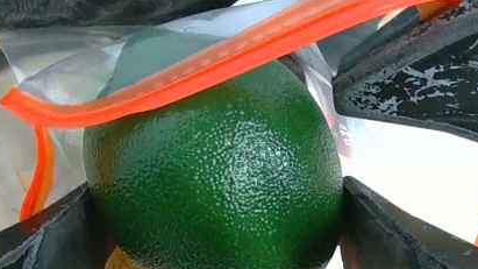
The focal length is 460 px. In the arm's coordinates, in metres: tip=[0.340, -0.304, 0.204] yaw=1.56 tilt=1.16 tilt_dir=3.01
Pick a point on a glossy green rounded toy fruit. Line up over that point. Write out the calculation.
Glossy green rounded toy fruit: at (218, 186)
Where the gripper would land: (225, 188)
Offset right in the image ≈ -0.013 m
Offset up in the image ≈ -0.007 m
Image right, in the arm's axes = (cos(yaw), sin(yaw)) = (cos(1.56), sin(1.56)) = (0.011, 1.000)
Image up, in the arm's axes = (-sin(yaw), cos(yaw)) = (-1.000, 0.011)
Move = offset right × image right + offset up × image up = -0.013 × (0.011, 1.000) + (-0.007) × (-1.000, 0.011) = (0.007, -0.013) m
Goal = tip + move = (0.340, -0.304) + (0.007, -0.013) = (0.347, -0.317) m
Length of the move = √(0.007² + (-0.013)²) = 0.015 m
Already lined up (within 0.02 m)? 0.015 < 0.02, so yes
